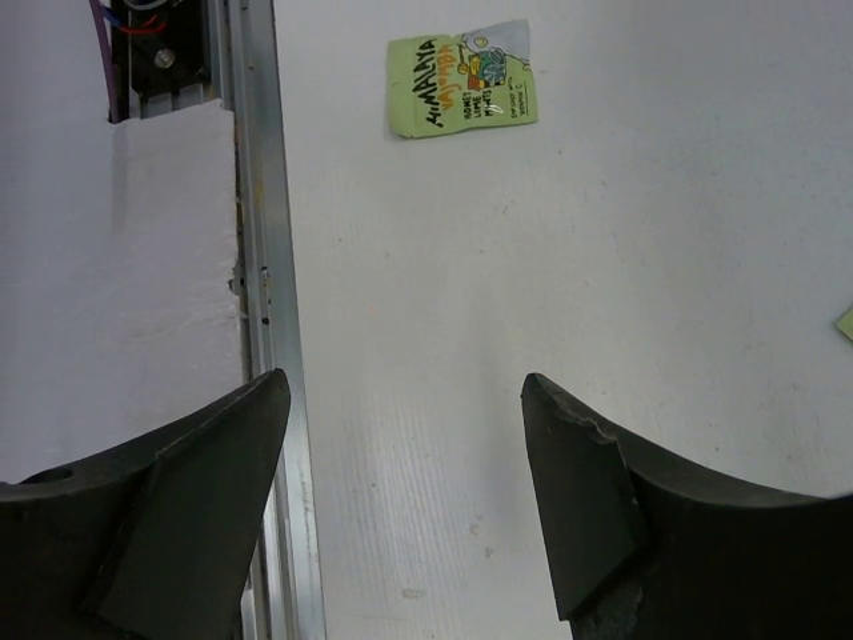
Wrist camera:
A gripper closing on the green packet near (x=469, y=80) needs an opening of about 10.6 centimeters.
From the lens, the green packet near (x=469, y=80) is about 38.0 centimeters away.
